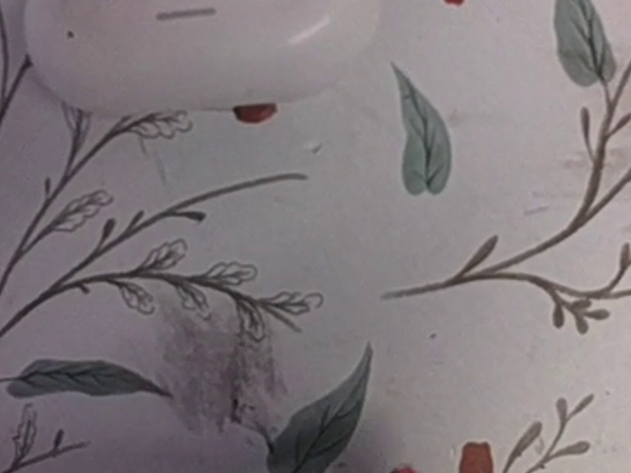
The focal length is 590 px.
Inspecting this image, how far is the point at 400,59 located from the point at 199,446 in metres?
0.087

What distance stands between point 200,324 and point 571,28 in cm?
10.0

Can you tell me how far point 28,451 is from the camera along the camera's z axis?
0.111m

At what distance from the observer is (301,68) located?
0.098 m

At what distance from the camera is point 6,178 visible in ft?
0.372

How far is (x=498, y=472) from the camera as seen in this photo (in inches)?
4.40

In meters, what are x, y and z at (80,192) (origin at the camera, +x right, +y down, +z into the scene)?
(-0.047, -0.009, 0.113)

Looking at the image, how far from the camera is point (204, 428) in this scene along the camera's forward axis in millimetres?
112

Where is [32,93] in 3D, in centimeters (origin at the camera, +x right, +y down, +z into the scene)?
(-6.1, -3.0, 11.4)

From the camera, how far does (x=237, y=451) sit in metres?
0.111

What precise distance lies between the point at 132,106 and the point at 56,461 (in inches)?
2.90

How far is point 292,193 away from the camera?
0.114 meters

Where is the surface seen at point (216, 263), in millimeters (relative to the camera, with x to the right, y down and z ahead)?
(-19, 5, 113)

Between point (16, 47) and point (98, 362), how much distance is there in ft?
0.227

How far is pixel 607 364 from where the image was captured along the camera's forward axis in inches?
4.45

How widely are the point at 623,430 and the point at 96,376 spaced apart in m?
0.111

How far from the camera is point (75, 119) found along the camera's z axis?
11.4 centimetres

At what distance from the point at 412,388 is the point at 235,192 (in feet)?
0.168
